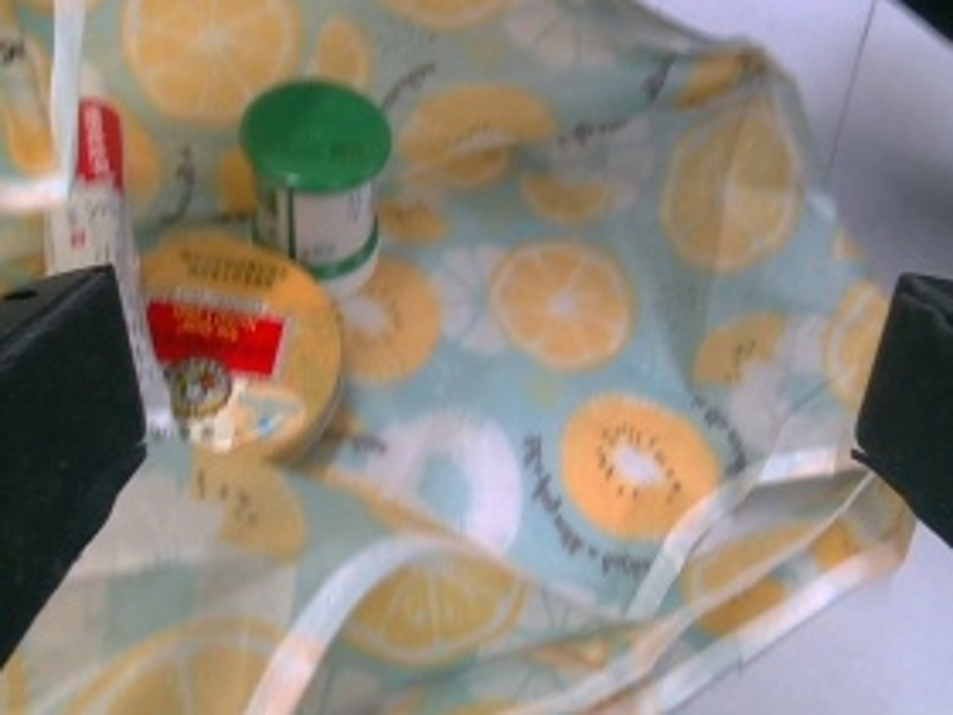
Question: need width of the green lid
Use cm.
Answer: 3.8 centimetres.

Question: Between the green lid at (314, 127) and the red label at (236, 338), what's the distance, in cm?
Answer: 6.0 centimetres.

